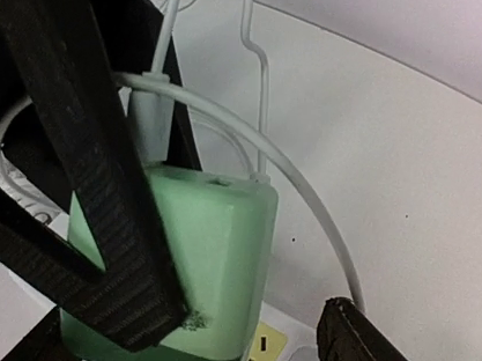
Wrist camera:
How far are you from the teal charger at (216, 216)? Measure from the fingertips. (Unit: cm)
4.4 cm
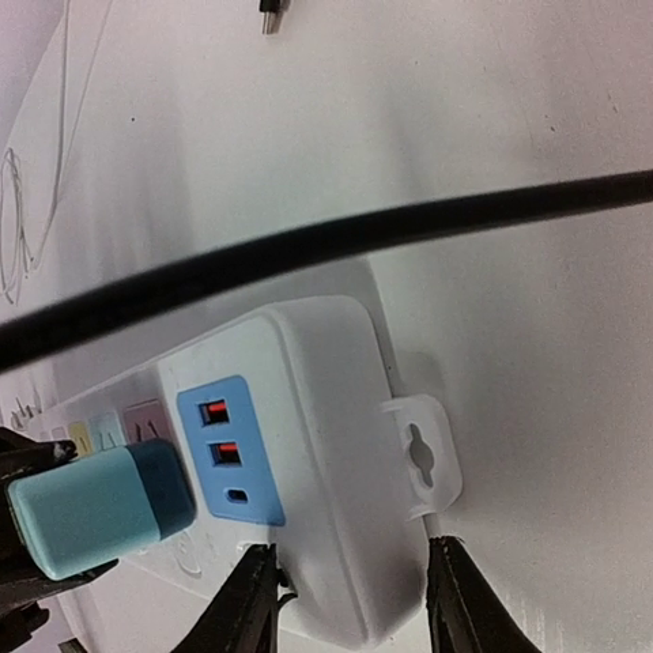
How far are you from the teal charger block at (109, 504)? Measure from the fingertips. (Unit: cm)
6.1 cm
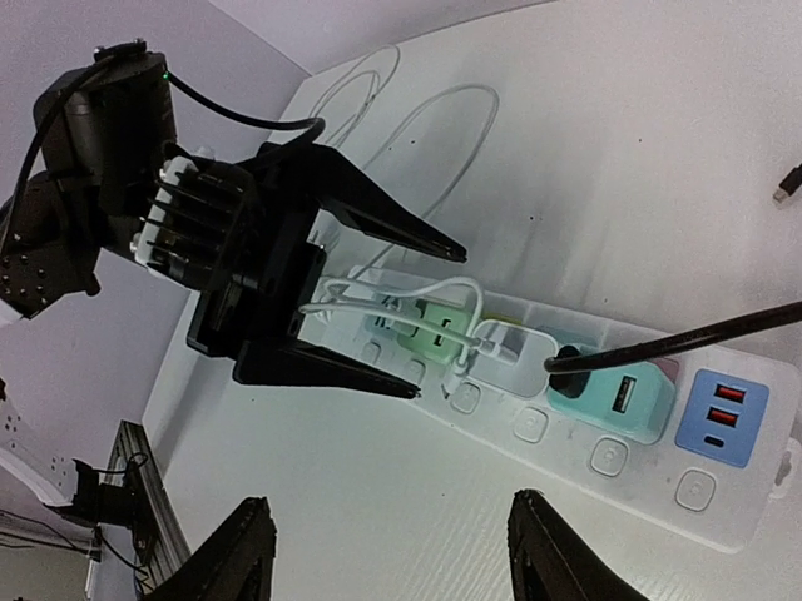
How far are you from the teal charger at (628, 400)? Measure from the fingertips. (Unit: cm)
8.9 cm
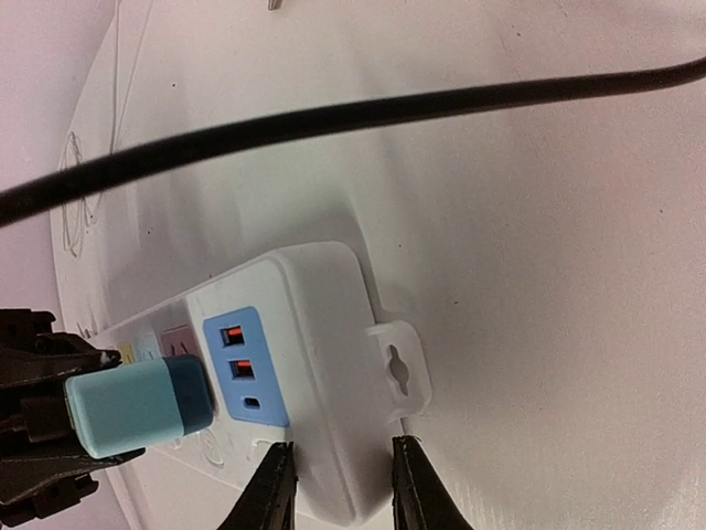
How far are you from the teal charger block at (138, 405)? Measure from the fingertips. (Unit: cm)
6.4 cm
